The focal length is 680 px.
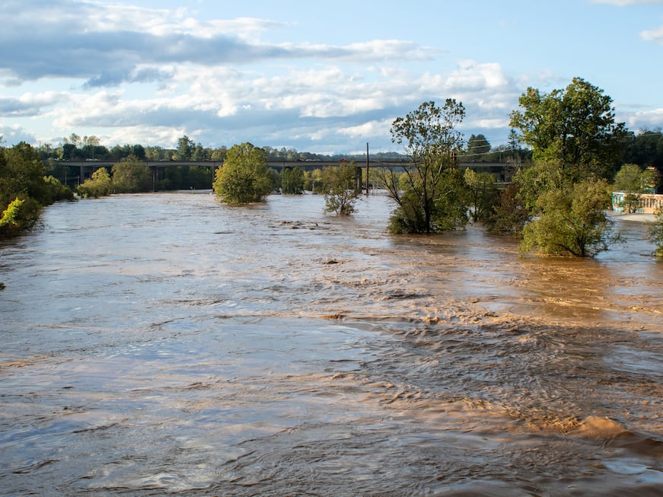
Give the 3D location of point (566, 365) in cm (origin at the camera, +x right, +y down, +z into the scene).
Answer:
(434, 217, 1267)

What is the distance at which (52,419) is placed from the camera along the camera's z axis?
9603 mm

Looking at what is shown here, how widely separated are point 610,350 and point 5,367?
11662mm

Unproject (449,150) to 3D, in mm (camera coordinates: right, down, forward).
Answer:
(7340, -6113, 42559)

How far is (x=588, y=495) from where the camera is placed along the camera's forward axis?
24.2 feet

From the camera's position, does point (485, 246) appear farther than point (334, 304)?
Yes

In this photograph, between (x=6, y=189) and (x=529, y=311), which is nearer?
(x=529, y=311)

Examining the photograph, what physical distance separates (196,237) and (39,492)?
112 ft

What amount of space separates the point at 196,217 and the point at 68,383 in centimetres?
5276

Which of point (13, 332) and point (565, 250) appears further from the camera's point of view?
point (565, 250)

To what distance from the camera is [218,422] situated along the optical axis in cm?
953

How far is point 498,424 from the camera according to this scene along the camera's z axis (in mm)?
9579

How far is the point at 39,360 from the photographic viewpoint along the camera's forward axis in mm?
12847

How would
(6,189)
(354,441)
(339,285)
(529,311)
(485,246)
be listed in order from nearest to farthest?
1. (354,441)
2. (529,311)
3. (339,285)
4. (485,246)
5. (6,189)

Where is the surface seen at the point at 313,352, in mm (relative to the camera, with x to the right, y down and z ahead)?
(-349, 2074, 13543)

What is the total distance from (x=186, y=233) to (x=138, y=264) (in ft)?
55.8

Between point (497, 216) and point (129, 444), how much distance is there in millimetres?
40678

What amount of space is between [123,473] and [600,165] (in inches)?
1466

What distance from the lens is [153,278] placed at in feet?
77.2

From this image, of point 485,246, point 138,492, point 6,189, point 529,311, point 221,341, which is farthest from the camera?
point 6,189

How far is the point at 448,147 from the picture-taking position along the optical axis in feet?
139

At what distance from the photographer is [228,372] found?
12169mm

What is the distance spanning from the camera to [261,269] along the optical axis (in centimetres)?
2620
